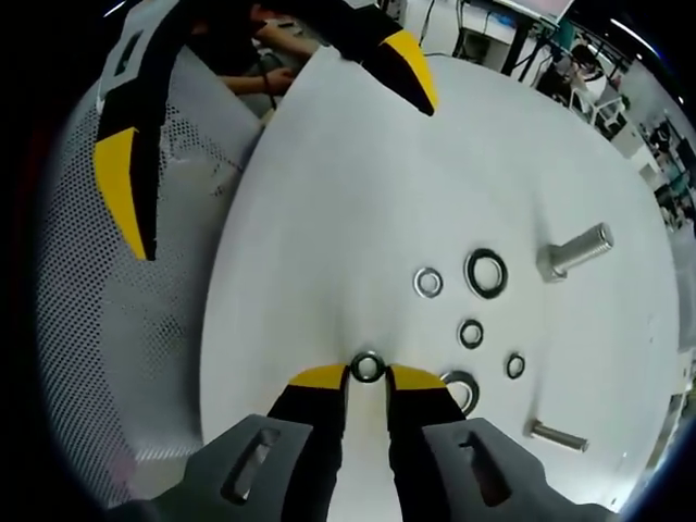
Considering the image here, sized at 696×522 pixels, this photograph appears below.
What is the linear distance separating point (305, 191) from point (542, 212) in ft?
0.67

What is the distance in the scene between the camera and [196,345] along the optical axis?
13.4 cm

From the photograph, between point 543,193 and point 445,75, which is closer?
point 543,193

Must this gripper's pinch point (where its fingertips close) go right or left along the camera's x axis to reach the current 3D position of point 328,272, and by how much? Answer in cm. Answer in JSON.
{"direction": "left", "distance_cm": 2.1}

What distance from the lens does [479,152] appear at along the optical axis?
6.77 inches

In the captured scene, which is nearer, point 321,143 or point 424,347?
point 424,347

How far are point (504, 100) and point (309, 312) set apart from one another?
0.36 m

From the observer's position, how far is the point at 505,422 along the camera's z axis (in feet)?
0.35

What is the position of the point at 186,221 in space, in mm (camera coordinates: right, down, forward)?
(-125, -32, 134)

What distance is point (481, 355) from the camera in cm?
12.2

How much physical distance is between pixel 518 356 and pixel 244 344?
7.10 inches

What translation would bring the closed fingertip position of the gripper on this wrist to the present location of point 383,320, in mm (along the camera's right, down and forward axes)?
(11, -30, 5)

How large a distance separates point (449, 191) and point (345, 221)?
8.1cm

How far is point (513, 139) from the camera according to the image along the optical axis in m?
0.18

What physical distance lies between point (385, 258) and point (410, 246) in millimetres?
18

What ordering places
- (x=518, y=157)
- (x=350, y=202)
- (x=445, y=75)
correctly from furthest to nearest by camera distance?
(x=445, y=75)
(x=518, y=157)
(x=350, y=202)

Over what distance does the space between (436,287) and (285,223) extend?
0.11 metres

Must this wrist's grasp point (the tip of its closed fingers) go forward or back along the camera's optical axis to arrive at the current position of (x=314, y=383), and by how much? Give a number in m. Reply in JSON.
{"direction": "back", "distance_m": 0.041}

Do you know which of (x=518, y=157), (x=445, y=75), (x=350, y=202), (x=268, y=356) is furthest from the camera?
(x=445, y=75)

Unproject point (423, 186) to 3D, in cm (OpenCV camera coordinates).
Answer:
(4.9, -5.8, 15.8)

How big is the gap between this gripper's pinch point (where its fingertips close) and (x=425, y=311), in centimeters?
5.1

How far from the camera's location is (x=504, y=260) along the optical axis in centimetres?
14.1

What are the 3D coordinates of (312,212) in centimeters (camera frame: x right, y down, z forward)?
(-3.0, -3.5, 15.1)

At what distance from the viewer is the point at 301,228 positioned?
0.482 ft

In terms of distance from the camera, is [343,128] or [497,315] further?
[343,128]

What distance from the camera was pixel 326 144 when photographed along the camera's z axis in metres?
0.17

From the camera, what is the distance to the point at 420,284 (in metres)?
0.14
